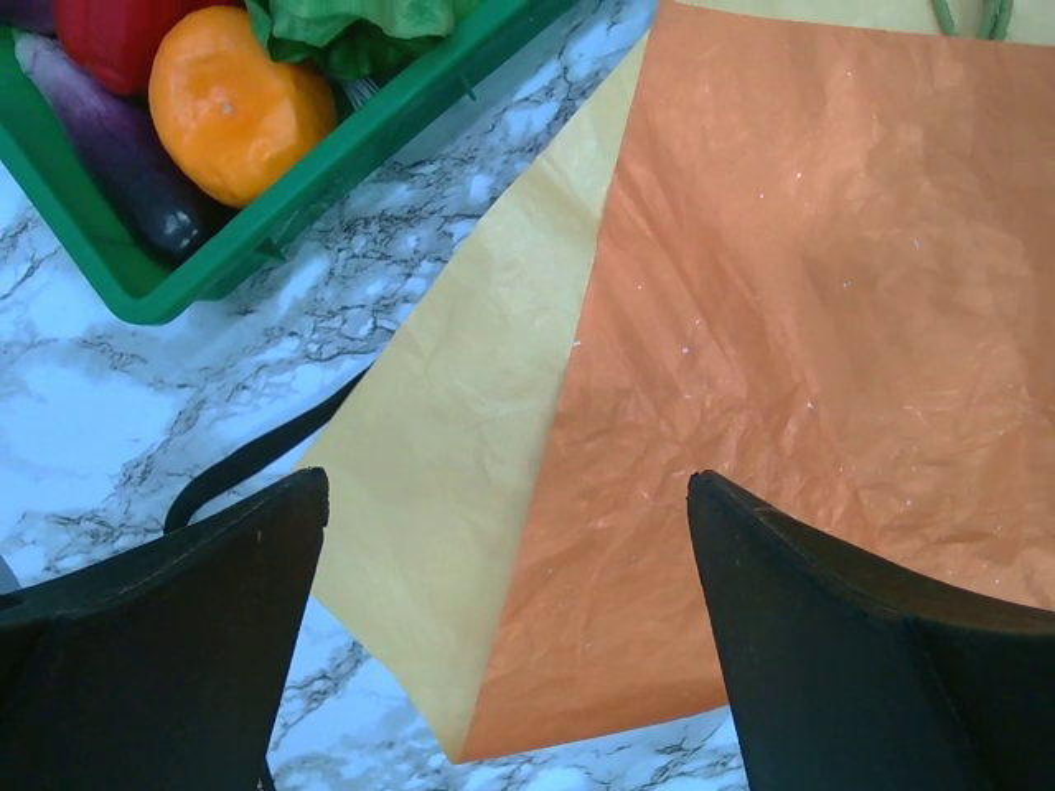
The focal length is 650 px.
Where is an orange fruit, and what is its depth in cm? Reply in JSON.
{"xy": [241, 102], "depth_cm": 27.5}
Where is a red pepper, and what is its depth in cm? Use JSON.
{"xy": [117, 32], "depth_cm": 27.9}
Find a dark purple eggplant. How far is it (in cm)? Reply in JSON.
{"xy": [117, 149], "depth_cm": 30.0}
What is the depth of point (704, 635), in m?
0.302
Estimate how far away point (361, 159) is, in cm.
30.4
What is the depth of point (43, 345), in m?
0.358
